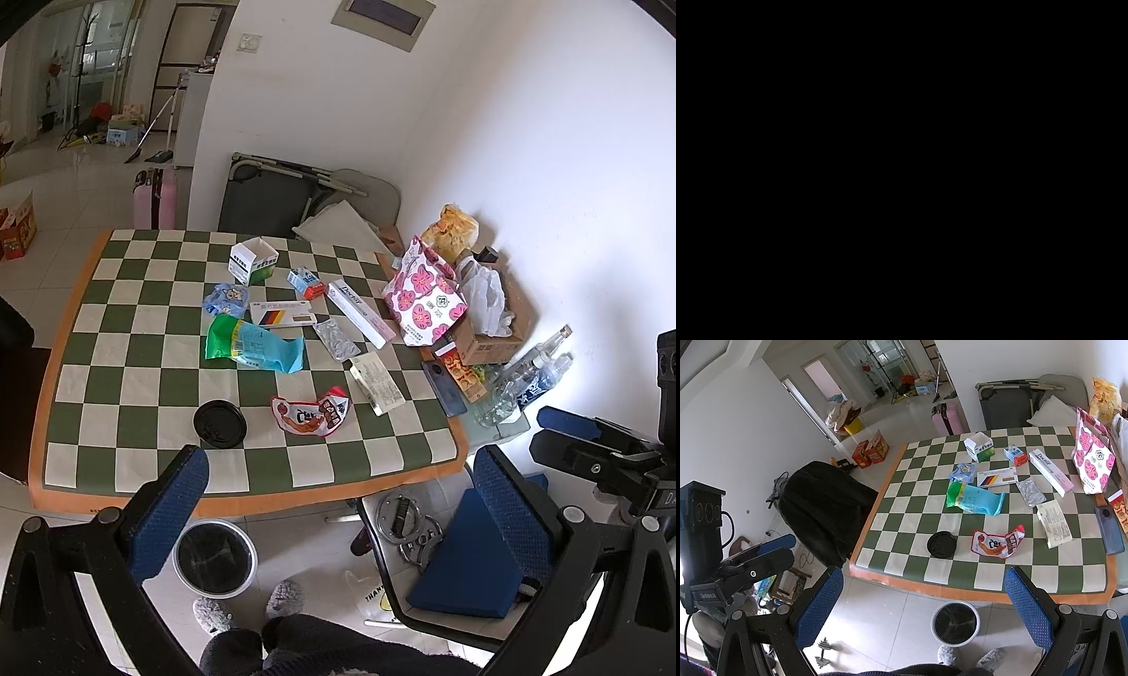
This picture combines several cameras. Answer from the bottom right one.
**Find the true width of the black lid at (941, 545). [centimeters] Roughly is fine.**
about 9 centimeters

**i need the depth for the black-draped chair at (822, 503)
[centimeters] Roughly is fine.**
about 107 centimeters

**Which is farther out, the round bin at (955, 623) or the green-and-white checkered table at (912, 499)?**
the round bin

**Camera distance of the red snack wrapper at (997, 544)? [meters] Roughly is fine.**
about 0.51 meters

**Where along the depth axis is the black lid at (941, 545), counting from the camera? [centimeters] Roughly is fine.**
about 59 centimeters

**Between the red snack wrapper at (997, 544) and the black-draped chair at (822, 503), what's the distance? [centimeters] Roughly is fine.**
about 102 centimeters

